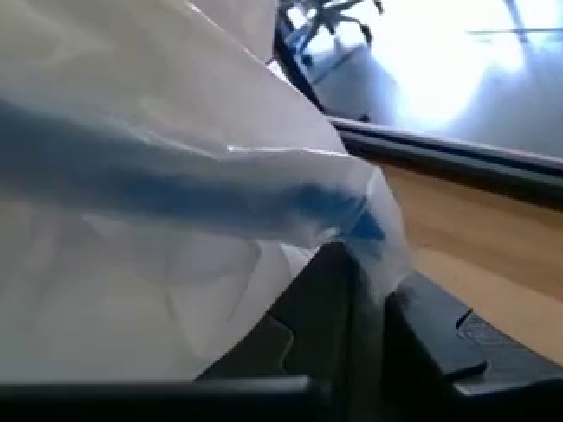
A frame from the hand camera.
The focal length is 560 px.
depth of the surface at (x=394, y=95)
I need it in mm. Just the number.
2492

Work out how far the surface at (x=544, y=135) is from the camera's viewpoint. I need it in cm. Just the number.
170.6

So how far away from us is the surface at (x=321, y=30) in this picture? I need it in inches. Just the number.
138.4

